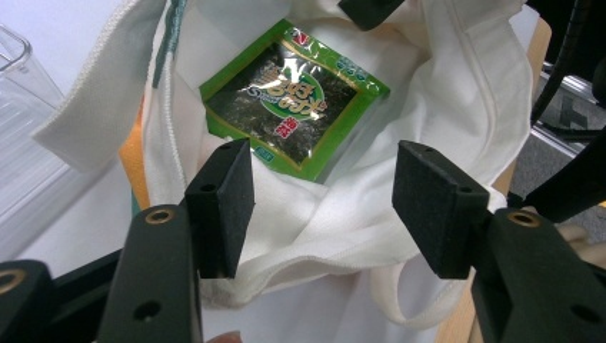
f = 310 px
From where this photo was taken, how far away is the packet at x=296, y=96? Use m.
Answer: 0.236
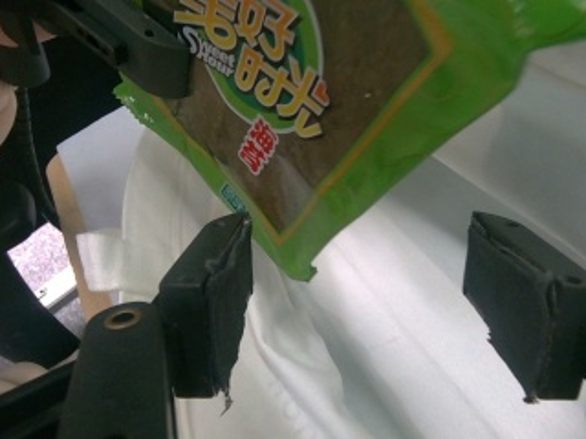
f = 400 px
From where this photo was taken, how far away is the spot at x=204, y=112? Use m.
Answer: 0.133
